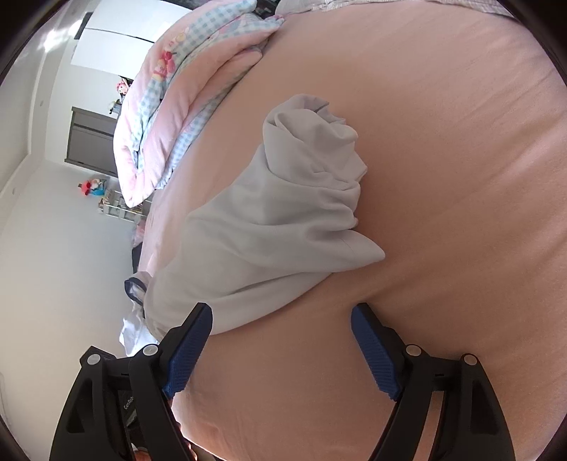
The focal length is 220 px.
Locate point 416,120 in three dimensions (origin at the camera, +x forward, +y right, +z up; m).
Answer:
(0.103, 0.086, 0.081)

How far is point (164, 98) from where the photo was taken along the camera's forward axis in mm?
514

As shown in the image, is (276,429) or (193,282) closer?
(276,429)

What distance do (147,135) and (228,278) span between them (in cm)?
78.4

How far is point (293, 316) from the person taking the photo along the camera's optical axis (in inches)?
5.59

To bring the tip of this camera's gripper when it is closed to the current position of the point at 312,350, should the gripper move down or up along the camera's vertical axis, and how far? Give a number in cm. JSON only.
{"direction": "down", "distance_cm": 2.7}

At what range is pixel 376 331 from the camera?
80mm

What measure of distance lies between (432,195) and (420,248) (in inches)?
1.15

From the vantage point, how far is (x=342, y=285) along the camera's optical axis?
0.119 m

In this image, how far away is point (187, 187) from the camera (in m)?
0.544

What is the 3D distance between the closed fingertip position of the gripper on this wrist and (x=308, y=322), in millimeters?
18

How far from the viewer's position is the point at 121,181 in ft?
2.462

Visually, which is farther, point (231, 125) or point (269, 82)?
point (231, 125)

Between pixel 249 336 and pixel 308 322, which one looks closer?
pixel 308 322

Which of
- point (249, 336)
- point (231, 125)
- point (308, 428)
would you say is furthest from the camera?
point (231, 125)

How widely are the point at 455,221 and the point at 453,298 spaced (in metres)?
0.036

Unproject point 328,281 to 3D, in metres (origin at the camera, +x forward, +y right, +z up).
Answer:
(0.127, 0.027, -0.021)

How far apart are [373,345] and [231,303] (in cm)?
10.9

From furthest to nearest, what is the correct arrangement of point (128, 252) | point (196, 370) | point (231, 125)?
point (128, 252), point (231, 125), point (196, 370)

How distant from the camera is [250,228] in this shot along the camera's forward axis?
0.103 meters

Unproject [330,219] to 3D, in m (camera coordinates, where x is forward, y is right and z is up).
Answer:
(0.087, 0.019, 0.011)

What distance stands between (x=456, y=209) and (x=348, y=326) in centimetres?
8.2

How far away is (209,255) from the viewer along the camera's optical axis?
0.482ft

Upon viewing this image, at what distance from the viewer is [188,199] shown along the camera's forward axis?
49.0 cm

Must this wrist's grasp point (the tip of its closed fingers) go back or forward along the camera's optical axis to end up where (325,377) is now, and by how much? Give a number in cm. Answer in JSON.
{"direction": "back", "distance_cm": 2.1}

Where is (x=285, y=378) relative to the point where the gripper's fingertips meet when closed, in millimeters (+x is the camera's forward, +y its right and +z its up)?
(2, 1, -54)

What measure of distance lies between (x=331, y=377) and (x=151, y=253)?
913mm
